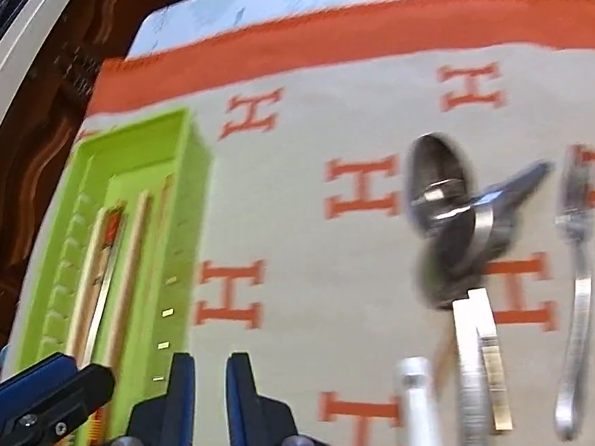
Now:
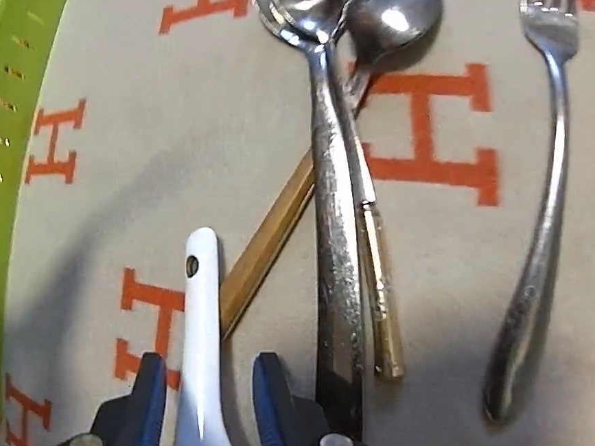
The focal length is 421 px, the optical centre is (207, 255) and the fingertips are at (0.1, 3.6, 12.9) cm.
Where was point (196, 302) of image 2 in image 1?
[417, 407]
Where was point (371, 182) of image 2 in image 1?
[491, 325]
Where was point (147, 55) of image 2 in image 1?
[318, 234]
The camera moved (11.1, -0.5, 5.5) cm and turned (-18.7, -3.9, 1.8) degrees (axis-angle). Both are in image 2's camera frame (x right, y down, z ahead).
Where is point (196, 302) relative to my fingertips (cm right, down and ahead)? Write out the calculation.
In image 1: (417, 407)
Lens distortion: too large to triangulate
Estimated depth ≈ 13.0 cm
Right of the camera = (x - centre x) × depth / focal length = (196 - 207) × 13.0 / 421 = -0.3 cm
Down from the camera = (y - centre y) × depth / focal length = (302 - 255) × 13.0 / 421 = 1.5 cm
Offset = (right, down, depth) - fingertips = (-0.3, 1.5, 13.0) - (0.1, 3.6, 12.9) = (-0.4, -2.1, 0.1) cm
Between the fingers? no
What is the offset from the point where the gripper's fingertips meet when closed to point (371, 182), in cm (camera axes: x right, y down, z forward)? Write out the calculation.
In image 1: (491, 325)
Lens distortion: too large to triangulate
Estimated depth ≈ 11.3 cm
Right of the camera ≈ 4.7 cm
Down from the camera ≈ -2.1 cm
Offset = (right, down, depth) - fingertips = (4.7, -2.1, 11.3) - (0.1, 3.6, 12.9) = (4.6, -5.7, -1.6) cm
Between the fingers? no
